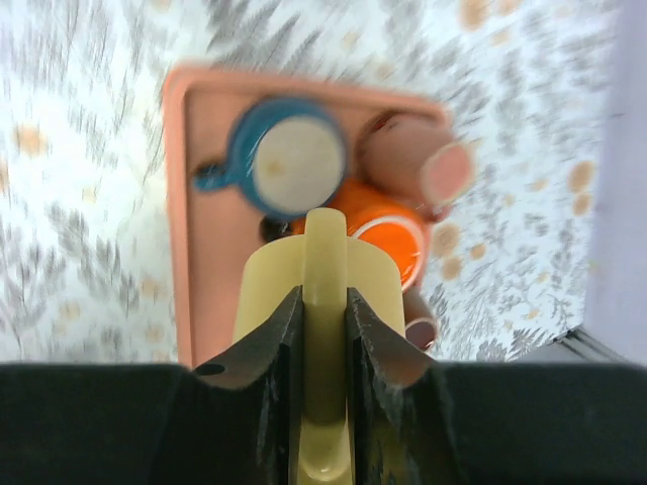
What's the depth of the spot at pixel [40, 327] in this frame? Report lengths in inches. 12.5 in
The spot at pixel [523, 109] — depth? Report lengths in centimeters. 41.1 cm
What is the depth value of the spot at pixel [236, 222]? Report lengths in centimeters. 32.8 cm
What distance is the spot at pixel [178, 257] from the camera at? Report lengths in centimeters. 29.9 cm
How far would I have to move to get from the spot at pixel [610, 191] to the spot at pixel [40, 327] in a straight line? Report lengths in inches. 25.1 in
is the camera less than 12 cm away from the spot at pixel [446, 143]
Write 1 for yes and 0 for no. 0
